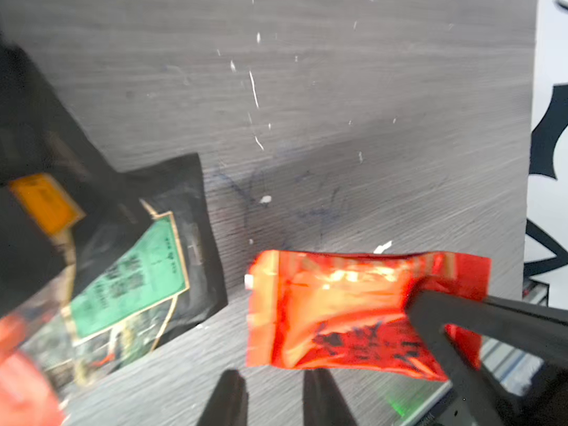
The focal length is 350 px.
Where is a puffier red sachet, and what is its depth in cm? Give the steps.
Location: (328, 302)
Opposite edges: (362, 368), (371, 255)
Span in the image = sqrt((371 - 362)**2 + (368 - 255)**2) = 113 px
True span ~ 4.7 cm
Distance = focal length * true span / span in the image = 350 * 4.7 / 113 = 14.6 cm
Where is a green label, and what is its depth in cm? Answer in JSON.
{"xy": [146, 276], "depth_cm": 15.8}
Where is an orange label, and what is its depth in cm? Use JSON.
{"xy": [45, 199], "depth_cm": 12.2}
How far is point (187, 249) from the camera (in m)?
0.170
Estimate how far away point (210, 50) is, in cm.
17.0
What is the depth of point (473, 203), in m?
0.353
